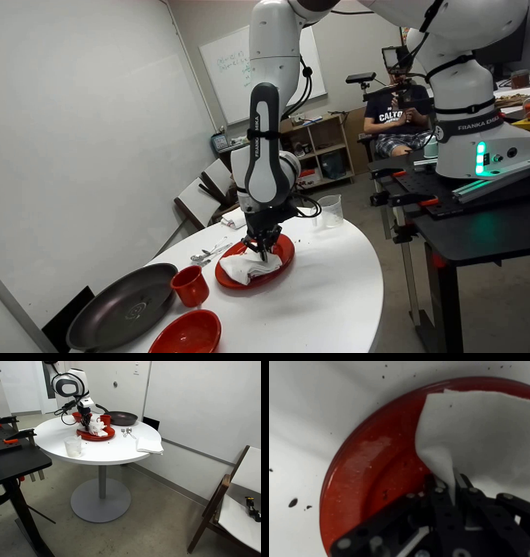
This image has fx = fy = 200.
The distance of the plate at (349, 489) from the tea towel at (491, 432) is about 0.12 m.
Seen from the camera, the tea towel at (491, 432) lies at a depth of 0.15 m.
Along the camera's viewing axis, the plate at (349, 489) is 0.17 m out.
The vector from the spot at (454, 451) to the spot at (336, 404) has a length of 0.10 m.
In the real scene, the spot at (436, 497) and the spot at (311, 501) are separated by 0.14 m, point to point.
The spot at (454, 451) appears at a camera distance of 0.16 m.
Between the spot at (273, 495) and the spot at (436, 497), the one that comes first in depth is the spot at (436, 497).
